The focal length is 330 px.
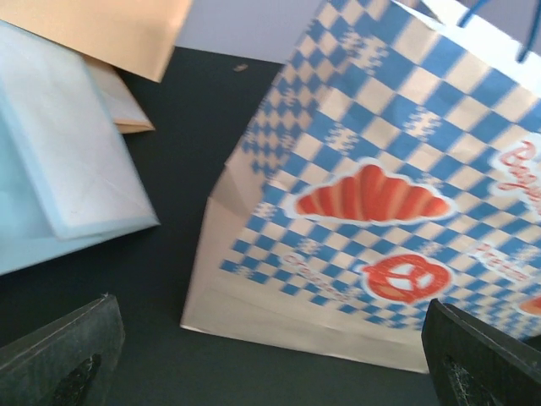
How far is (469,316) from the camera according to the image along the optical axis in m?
0.080

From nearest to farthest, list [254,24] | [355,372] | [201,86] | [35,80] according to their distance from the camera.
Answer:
1. [35,80]
2. [355,372]
3. [201,86]
4. [254,24]

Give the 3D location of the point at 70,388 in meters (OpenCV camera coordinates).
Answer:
(-0.049, 0.044, 0.079)

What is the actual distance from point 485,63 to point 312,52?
0.129 meters

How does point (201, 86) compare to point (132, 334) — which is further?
point (201, 86)

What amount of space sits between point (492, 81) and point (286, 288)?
0.537 ft

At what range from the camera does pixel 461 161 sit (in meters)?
0.141

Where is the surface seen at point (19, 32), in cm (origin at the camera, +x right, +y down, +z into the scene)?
(-22.2, -15.2, 28.9)

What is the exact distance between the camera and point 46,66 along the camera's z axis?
29.8 centimetres

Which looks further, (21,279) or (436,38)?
(21,279)

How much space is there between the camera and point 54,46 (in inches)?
12.50

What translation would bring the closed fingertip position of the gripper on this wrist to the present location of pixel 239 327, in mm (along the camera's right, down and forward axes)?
(-27, 70, 183)

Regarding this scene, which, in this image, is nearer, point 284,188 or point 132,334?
point 284,188

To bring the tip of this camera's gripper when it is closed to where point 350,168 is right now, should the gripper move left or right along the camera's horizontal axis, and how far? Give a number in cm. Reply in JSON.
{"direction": "right", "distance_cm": 3.5}

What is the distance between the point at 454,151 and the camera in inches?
5.42

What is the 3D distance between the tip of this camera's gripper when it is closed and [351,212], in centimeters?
9.0

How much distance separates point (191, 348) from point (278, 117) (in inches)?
8.06

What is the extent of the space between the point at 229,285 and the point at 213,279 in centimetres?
1.2

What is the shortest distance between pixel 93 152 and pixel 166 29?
0.583 ft

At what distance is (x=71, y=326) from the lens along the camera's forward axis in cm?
7.3

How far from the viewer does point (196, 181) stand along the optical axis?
0.390 m

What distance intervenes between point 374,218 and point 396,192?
0.79 inches

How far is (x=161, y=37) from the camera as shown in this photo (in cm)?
37.6

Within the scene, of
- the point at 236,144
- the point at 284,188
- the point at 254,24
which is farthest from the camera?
the point at 254,24

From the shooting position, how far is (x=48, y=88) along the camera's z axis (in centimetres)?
29.0

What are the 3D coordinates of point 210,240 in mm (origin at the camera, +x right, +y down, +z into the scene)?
(-60, 35, 331)

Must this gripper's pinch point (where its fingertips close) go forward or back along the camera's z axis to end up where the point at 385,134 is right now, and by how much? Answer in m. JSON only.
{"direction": "forward", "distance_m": 0.042}
